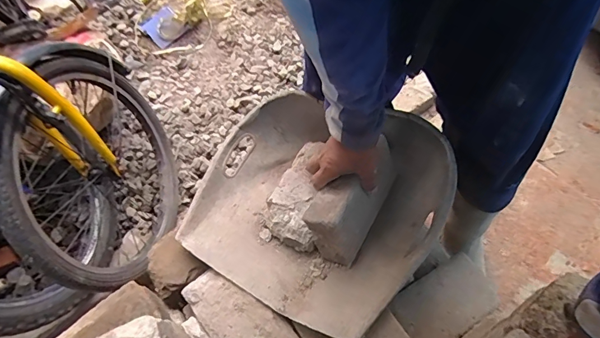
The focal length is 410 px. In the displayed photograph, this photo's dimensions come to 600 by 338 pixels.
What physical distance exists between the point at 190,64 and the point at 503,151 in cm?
103.3

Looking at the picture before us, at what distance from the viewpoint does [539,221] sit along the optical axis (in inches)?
42.27

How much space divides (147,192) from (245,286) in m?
0.560

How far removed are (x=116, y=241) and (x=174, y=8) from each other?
87.5 cm

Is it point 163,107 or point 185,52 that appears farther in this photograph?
point 185,52

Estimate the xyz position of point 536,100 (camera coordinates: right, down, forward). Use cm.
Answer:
(33.6, -9.7, 57.3)

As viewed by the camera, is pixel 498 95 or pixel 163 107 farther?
pixel 163 107

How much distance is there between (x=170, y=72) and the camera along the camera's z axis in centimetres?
131.4

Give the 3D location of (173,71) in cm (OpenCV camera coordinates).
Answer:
(-40.5, -31.2, 131.9)

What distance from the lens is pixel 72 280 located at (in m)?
0.735

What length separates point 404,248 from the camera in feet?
2.072

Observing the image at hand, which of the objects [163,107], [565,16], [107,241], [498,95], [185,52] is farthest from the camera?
[185,52]

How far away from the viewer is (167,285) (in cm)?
69.0

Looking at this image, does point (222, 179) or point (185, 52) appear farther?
point (185, 52)

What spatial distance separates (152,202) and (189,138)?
0.202 meters

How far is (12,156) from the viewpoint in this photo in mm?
666

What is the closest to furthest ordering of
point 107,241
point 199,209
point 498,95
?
1. point 498,95
2. point 199,209
3. point 107,241

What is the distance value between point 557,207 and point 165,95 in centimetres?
116.0

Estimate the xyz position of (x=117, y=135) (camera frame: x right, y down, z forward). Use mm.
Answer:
(-502, -92, 1135)

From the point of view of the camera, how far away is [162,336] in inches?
17.21

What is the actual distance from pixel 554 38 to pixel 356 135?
11.12 inches

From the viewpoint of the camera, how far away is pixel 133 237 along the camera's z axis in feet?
3.028

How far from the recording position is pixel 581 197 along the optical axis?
43.92 inches
